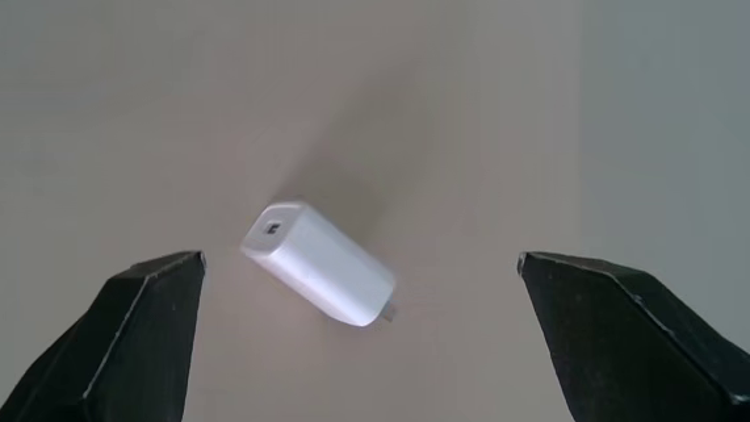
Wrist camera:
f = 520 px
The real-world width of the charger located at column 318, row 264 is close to 3.2 centimeters.
